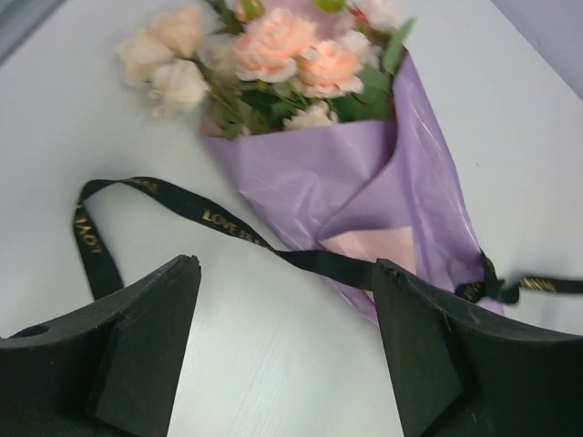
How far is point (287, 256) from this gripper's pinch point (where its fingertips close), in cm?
17.5

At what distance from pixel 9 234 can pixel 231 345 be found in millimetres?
195

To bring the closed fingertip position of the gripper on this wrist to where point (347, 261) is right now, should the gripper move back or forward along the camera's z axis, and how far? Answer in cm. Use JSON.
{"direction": "forward", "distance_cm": 15.1}

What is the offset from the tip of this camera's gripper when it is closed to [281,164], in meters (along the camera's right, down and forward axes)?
(-0.005, -0.065, 0.149)

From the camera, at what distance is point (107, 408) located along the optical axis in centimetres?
7.5

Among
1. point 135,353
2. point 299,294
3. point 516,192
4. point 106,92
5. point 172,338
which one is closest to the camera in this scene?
point 135,353

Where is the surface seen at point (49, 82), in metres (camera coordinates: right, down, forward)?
(-0.196, -0.112, 0.286)

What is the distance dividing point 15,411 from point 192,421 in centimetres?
28.7

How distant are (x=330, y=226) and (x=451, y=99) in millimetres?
284

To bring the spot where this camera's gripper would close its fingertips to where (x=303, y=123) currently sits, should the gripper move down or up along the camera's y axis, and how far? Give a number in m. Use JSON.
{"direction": "up", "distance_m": 0.098}

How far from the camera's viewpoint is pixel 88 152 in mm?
291

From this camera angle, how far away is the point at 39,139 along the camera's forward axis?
0.279m

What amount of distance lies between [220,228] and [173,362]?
211mm

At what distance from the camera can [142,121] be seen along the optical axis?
0.311 metres

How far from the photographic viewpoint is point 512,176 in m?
0.500

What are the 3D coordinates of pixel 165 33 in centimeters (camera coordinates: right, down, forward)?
(-10.0, -14.7, 27.8)

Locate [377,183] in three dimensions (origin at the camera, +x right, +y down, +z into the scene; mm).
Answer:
(71, -31, 298)

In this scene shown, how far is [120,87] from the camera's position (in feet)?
1.004

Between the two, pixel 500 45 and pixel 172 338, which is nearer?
pixel 172 338

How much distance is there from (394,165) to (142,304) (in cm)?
25.1

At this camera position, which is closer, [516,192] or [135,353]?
[135,353]

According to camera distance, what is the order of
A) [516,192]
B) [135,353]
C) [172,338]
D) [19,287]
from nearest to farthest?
[135,353], [172,338], [19,287], [516,192]

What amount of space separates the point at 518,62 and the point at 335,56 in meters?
0.403

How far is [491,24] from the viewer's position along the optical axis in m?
0.521

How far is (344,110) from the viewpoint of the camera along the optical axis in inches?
12.92

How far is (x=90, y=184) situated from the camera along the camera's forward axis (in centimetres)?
28.8
